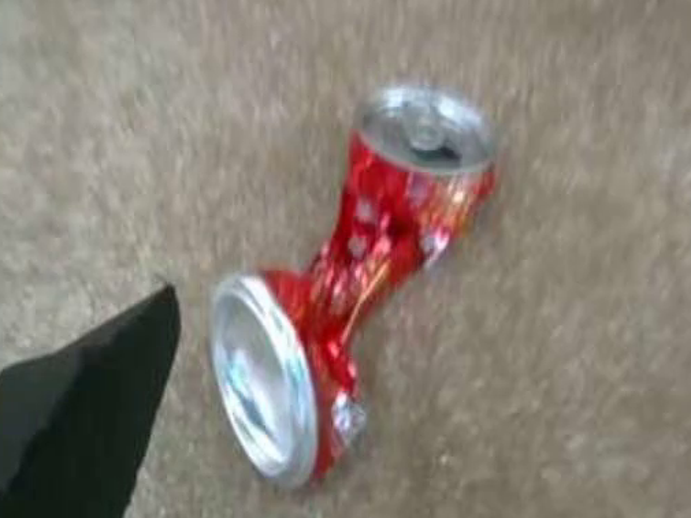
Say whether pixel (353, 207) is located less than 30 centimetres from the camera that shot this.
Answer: Yes
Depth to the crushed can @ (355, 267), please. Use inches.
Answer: 9.4
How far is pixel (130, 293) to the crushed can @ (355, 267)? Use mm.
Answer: 97
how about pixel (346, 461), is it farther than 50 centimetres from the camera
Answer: No
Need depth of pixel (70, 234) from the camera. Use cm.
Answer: 29.1
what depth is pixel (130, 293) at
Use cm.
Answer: 27.4
